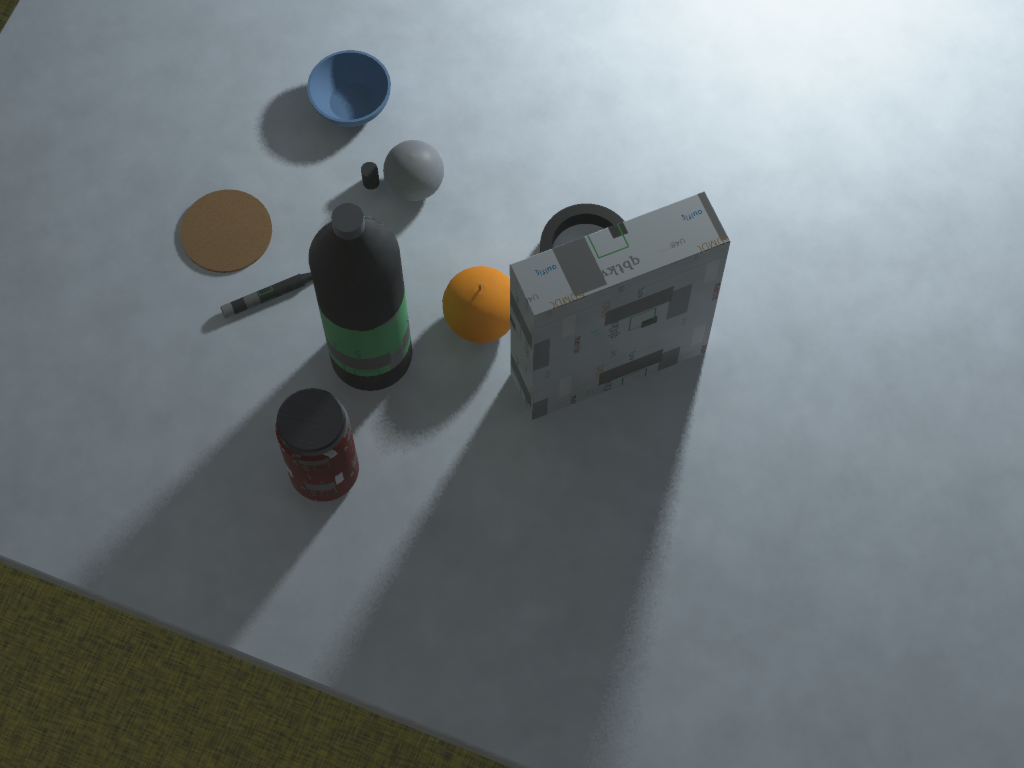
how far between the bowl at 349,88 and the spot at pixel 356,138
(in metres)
0.06

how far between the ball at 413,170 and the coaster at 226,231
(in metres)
0.22

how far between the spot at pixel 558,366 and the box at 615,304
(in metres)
0.11

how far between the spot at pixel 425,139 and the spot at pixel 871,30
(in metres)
0.53

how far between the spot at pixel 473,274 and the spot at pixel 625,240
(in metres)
0.25

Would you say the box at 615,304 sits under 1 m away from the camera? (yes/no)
No.

